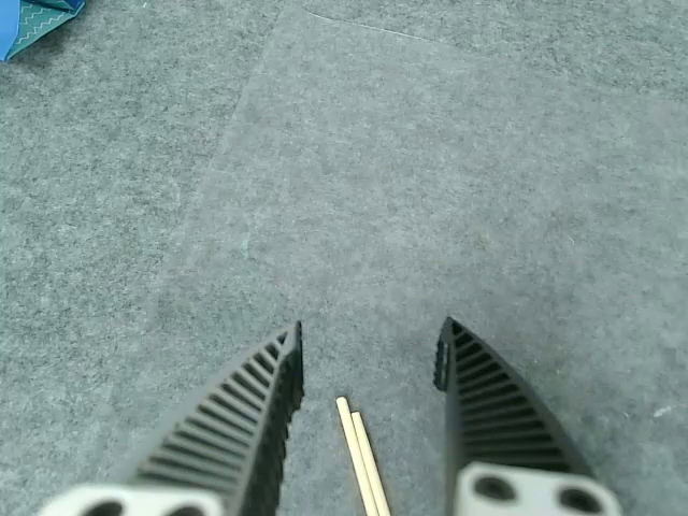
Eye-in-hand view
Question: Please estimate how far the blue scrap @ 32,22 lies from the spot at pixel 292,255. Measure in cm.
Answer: Around 23.7 cm.

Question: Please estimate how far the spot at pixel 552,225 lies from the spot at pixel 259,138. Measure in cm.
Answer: Around 19.6 cm.

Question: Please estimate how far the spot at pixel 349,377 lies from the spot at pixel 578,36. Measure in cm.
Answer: Around 30.0 cm.

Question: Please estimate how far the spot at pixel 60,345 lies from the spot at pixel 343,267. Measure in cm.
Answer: Around 16.7 cm.

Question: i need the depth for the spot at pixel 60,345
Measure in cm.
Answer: The spot at pixel 60,345 sits about 27.6 cm away.

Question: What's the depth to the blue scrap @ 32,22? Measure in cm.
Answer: Close to 32.3 cm.

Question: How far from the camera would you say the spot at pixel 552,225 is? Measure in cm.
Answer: The spot at pixel 552,225 sits about 30.4 cm away.

